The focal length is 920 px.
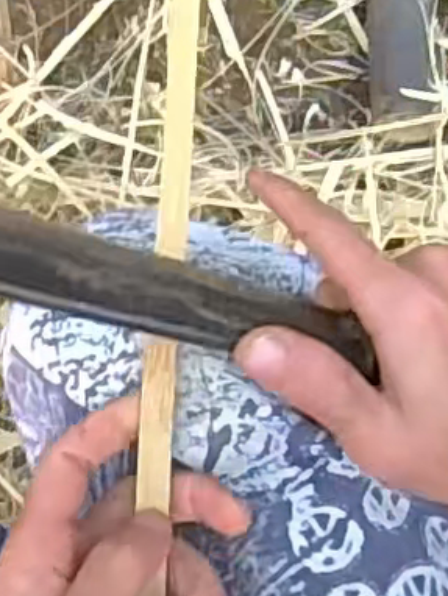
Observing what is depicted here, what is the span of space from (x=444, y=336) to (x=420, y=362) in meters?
0.012

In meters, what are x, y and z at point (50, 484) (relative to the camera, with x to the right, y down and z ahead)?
(-0.060, 0.064, 0.338)

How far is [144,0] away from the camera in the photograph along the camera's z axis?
0.897m

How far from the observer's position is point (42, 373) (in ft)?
1.225

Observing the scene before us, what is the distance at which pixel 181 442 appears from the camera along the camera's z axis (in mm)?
367

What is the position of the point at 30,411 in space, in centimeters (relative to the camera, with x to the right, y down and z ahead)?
(-7.8, 4.5, 38.7)

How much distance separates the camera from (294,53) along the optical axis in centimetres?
89.4

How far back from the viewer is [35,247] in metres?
0.294

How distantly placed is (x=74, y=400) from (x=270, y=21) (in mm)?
629

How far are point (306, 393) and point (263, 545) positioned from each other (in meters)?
0.086

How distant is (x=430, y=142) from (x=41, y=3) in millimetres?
412

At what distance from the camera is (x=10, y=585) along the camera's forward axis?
1.029 ft

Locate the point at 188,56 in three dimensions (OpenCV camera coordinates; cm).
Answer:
(-1.5, -10.1, 37.7)

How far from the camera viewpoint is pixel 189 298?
319 mm

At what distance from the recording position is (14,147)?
2.820 feet

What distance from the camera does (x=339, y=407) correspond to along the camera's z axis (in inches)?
12.60

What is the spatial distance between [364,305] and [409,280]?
1.8 centimetres
